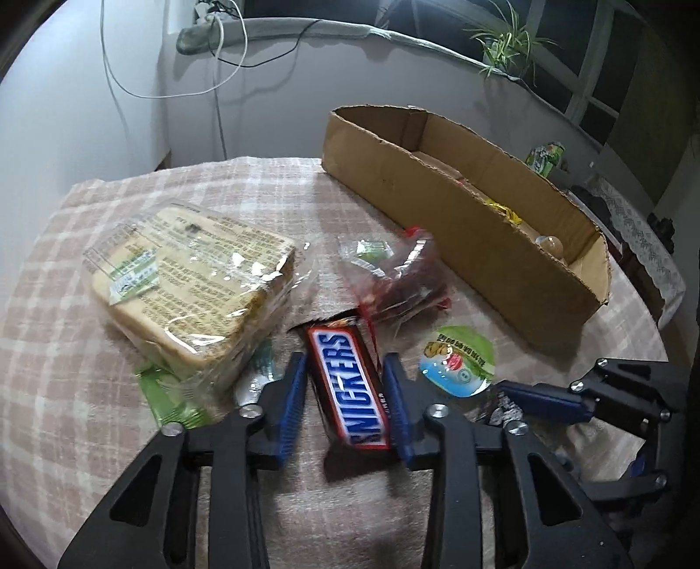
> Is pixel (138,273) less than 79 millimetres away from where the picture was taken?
No
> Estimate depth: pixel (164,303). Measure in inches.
About 3.8 inches from the camera.
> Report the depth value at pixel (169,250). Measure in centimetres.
Depth: 11.3 centimetres.
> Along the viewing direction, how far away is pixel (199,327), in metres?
I'd estimate 0.093 metres.
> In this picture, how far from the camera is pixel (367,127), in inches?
The depth is 9.4 inches.
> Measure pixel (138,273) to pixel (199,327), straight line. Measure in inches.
My estimate is 2.0 inches.
